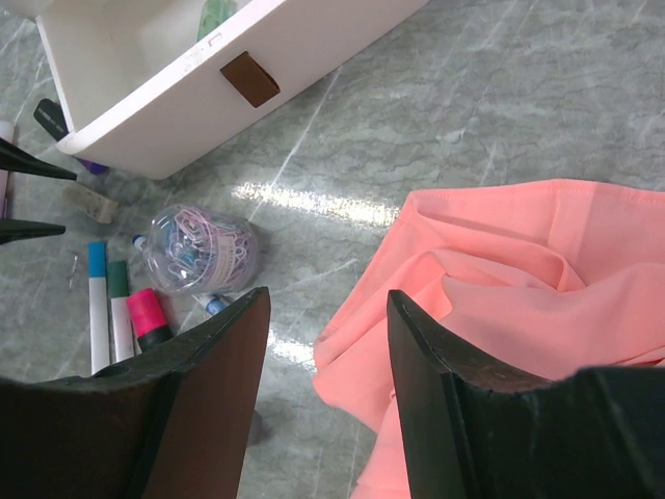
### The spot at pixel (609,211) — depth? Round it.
approximately 21 cm

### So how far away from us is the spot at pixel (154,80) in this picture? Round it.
approximately 24 cm

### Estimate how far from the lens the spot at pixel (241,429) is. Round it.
approximately 11 cm

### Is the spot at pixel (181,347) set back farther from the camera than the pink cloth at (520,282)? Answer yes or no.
no

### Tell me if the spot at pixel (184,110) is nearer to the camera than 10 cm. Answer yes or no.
no

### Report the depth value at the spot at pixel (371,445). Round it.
approximately 26 cm

